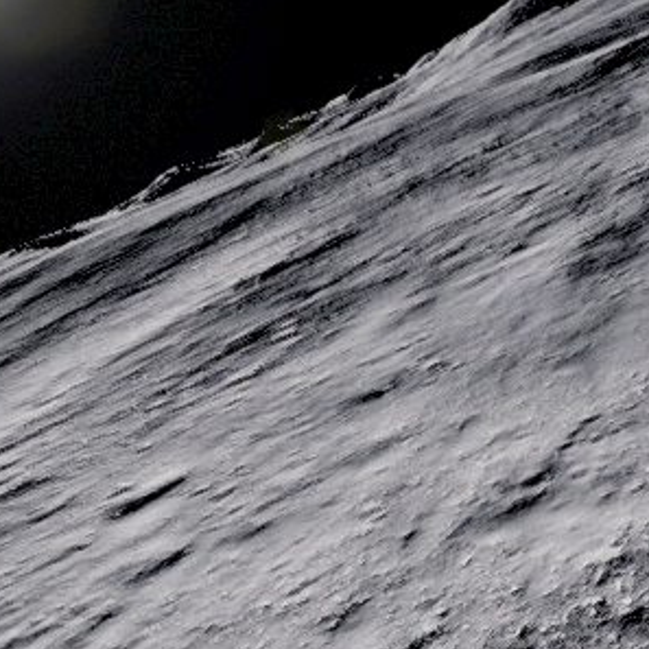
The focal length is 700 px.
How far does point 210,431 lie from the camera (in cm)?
1680

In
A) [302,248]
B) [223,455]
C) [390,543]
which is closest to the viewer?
[390,543]

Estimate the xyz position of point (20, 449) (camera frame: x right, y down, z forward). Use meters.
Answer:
(-9.04, 3.48, 23.09)

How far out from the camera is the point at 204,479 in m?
14.2

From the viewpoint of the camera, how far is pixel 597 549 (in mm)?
7519

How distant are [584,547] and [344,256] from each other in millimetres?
21696

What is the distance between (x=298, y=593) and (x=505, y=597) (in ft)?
9.18

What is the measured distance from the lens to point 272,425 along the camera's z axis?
15470 millimetres

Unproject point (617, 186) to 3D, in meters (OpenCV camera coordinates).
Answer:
(8.97, -4.23, 20.24)

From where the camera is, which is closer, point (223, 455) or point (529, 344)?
point (529, 344)

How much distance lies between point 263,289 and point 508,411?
770 inches

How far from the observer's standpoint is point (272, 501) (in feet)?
39.4

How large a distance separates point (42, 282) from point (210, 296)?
37513mm

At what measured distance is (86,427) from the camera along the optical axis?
22114 millimetres

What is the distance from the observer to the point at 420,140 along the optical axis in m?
47.7

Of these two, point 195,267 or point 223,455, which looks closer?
point 223,455

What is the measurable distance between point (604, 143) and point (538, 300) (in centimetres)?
1392

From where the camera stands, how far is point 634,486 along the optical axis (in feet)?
26.8

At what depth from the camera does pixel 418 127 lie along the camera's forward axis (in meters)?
53.5

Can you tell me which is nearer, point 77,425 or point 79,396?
point 77,425

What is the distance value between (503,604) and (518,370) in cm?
566

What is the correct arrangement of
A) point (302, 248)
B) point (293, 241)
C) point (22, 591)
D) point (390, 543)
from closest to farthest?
point (390, 543) → point (22, 591) → point (302, 248) → point (293, 241)

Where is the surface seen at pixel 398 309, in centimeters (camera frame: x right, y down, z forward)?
(208, -53, 1916)
